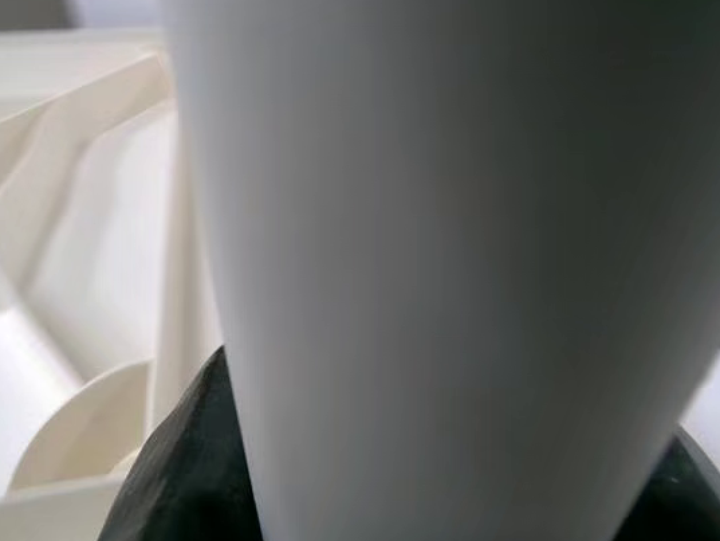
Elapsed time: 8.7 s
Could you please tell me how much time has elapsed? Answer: The elapsed time is 8.7 s.
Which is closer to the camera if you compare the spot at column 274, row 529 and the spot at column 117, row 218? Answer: the spot at column 274, row 529
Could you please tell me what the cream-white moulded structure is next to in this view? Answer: It is to the left of a large, smooth grey object that tapers towards the bottom.
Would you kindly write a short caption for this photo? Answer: A close-up from a gripper camera of a smooth grey tapered object, with a cream-white moulded structure behind it.
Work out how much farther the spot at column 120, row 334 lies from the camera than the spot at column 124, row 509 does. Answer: around 13.6 cm
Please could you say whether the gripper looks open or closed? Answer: The gripper looks open, as its dark fingers are apart on either side of the view.
